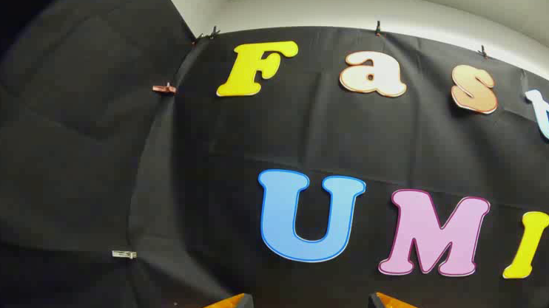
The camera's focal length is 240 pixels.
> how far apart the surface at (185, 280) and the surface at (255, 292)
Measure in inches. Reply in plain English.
Approximately 10.4 in.
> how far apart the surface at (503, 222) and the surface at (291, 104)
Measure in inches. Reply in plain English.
Approximately 31.8 in.
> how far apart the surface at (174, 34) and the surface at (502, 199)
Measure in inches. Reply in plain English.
Approximately 56.6 in.
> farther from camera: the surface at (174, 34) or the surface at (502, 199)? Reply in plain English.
The surface at (174, 34), I'd say.
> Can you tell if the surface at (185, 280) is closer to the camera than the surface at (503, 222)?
No
